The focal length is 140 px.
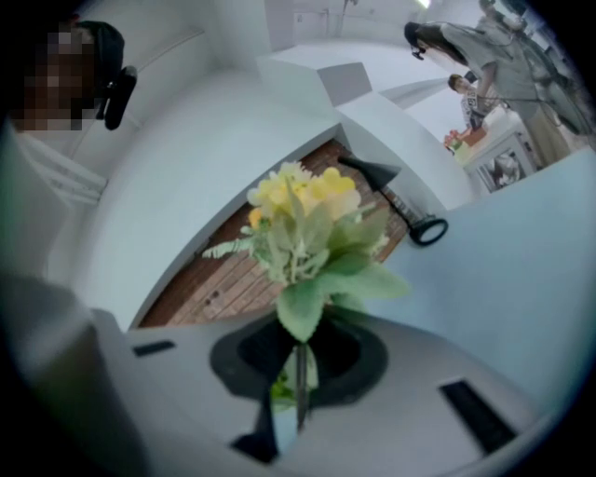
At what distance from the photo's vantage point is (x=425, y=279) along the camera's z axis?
311mm

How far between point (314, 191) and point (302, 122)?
0.739 metres

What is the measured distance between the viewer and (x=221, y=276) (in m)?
0.620

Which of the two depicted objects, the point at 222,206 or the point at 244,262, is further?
the point at 244,262

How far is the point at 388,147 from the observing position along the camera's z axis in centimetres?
51.9

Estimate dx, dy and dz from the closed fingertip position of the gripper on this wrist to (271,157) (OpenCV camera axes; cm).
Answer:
(-12.4, -39.3, 46.9)

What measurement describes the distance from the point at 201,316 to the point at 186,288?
6.72 inches

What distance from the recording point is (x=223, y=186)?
21.88 inches

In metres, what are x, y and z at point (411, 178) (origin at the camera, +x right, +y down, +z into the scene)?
(0.519, -0.260, 0.532)

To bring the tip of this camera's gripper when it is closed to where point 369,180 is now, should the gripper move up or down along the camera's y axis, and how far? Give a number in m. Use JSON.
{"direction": "up", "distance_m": 0.265}

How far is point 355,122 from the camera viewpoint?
0.551 meters

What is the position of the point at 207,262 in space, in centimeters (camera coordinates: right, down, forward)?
(-47.9, 14.7, 63.2)

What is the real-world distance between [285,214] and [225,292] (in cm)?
67.4

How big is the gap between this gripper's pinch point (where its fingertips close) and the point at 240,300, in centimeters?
62.5

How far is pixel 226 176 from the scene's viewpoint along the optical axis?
1.856ft

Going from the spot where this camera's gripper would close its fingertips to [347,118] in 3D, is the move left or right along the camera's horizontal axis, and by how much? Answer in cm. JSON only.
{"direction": "right", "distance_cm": 24.2}

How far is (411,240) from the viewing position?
0.537 metres

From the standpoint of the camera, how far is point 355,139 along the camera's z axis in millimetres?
634

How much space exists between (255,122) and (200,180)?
1.407ft

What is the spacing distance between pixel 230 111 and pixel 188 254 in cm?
89.3

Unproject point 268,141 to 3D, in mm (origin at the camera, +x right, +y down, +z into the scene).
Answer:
(-155, -449, 598)

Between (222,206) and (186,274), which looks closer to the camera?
(222,206)

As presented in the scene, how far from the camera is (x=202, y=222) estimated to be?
52.7 cm

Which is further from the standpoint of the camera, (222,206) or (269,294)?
(269,294)

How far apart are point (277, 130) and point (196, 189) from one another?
48.9 centimetres
